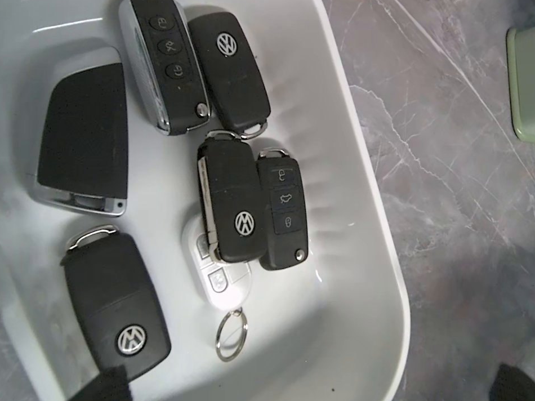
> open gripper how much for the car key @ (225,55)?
Just about 0.032 m.
